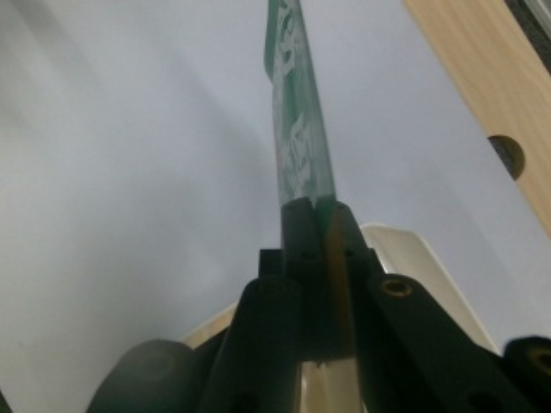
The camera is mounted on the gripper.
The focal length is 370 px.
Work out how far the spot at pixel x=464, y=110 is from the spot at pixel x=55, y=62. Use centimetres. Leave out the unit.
37.6
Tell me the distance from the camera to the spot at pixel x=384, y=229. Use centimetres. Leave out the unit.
32.4
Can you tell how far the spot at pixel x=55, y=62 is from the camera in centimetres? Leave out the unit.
34.7
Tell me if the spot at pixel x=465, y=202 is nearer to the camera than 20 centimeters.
No.
